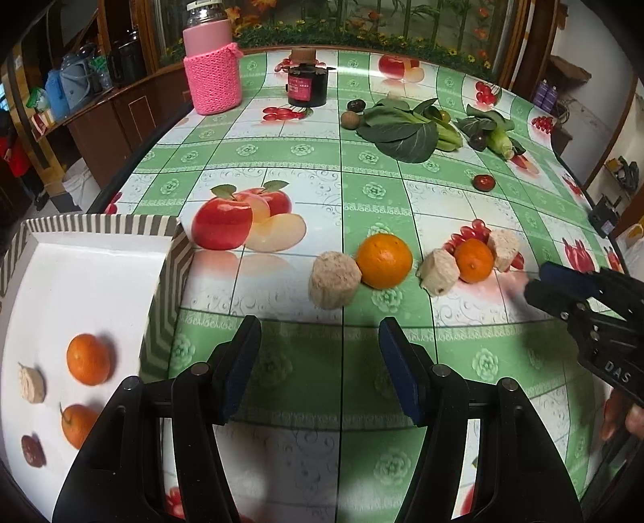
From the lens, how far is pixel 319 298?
0.139m

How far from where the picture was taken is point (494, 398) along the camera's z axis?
0.061m

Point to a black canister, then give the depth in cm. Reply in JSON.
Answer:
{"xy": [306, 86], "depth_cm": 27.5}

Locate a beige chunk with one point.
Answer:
(31,384)

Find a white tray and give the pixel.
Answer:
(100, 257)

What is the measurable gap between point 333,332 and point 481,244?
4.67 inches

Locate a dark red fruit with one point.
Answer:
[32,450]

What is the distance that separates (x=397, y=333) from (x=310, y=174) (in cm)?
16.2

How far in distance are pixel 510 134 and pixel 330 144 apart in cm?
42.6

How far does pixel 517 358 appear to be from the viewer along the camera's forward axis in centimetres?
12.5

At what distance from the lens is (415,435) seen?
0.340 ft

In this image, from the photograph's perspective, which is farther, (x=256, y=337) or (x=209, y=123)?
(x=209, y=123)

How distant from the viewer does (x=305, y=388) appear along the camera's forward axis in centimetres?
12.0

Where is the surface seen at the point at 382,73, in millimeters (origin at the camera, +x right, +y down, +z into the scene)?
(120, -357, 356)

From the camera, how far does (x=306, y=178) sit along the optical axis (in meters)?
0.210

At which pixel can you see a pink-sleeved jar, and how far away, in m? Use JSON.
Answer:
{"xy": [211, 64], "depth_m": 0.226}

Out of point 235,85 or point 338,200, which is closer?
point 338,200

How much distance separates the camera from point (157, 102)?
2.834 feet

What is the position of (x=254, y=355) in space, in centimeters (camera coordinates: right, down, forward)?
(-2.9, 4.2, 10.4)

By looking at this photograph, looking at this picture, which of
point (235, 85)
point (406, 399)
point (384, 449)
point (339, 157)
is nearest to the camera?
point (406, 399)

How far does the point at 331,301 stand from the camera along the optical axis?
0.138 m

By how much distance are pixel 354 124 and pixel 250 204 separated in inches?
6.50
